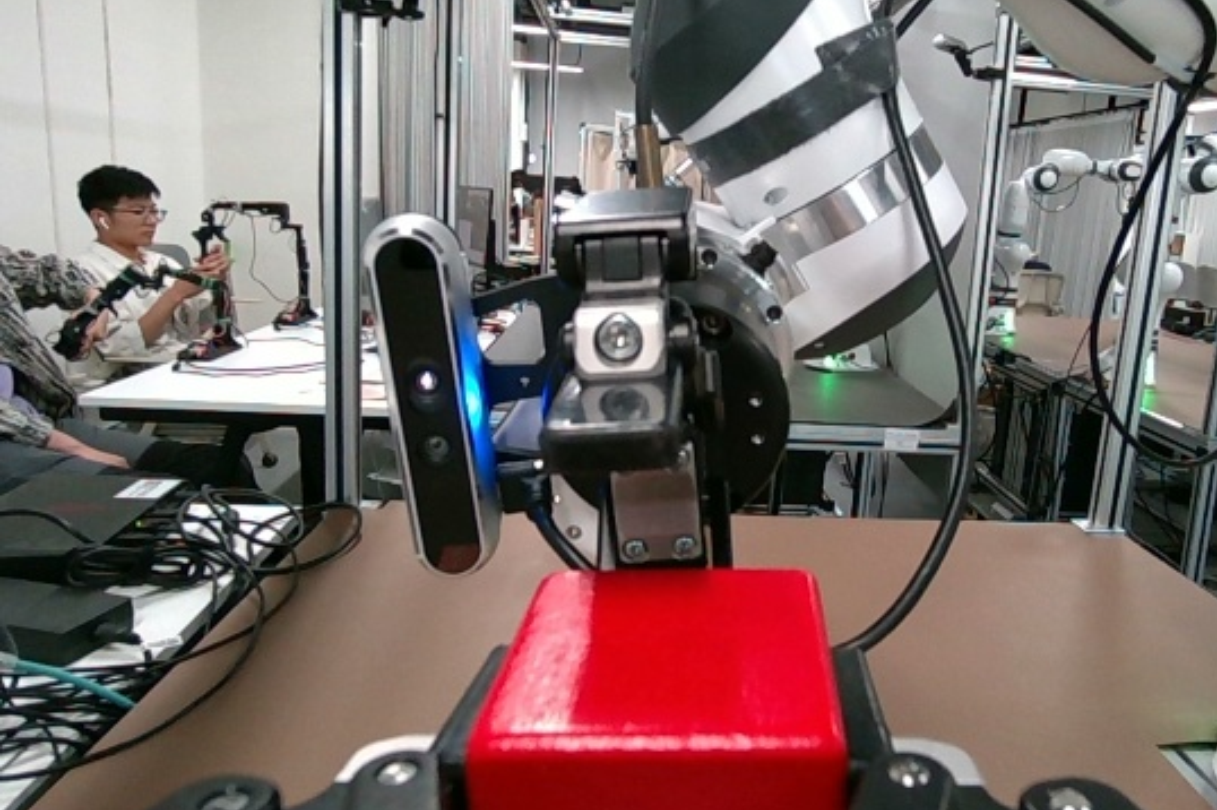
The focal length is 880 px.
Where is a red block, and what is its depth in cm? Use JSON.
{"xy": [657, 750], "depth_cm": 11.7}
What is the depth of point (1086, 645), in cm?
100.0
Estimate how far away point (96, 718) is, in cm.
75.4
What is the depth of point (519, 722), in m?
0.123
